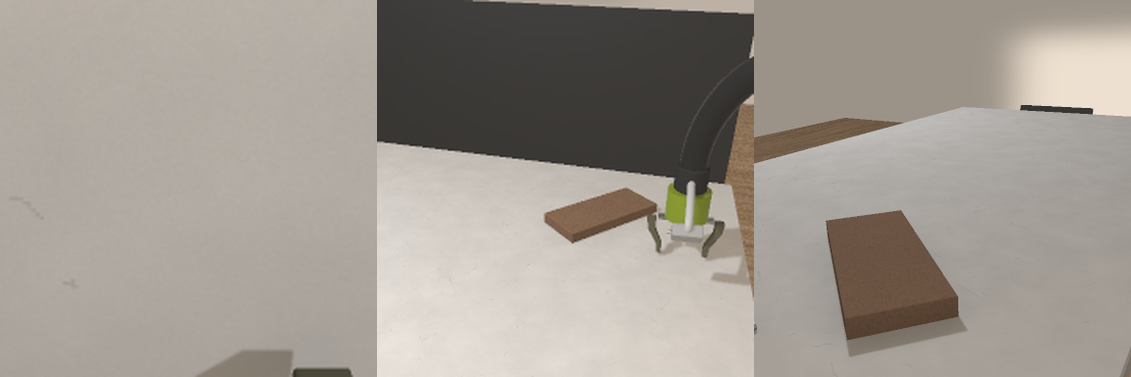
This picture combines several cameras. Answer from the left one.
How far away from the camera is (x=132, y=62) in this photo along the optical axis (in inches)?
4.99

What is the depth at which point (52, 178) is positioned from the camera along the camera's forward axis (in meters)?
0.137

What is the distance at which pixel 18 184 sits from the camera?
137mm

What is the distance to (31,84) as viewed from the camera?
12.7cm

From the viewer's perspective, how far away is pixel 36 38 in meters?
0.123
